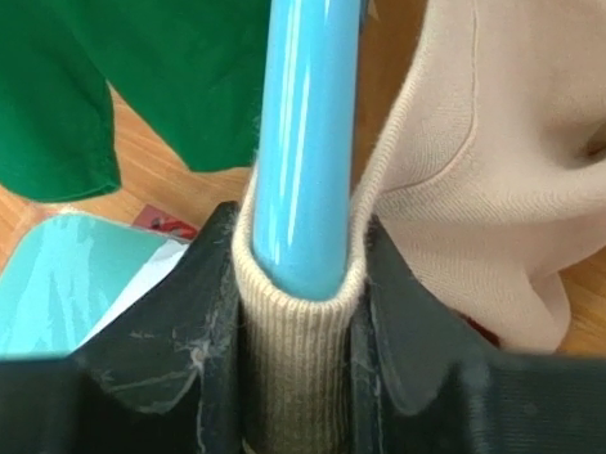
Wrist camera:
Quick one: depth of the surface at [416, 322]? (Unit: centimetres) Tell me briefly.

It's about 9.6 centimeters away.

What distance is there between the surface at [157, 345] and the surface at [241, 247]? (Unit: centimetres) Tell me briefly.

Around 1.7 centimeters.

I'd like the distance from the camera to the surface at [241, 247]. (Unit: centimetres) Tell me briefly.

10.1 centimeters.

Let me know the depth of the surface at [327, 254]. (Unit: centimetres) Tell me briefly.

The depth is 10.0 centimeters.

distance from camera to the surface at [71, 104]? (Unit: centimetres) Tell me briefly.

It's roughly 44.5 centimeters from the lens.

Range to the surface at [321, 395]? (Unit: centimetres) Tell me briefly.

Maybe 9.9 centimeters.

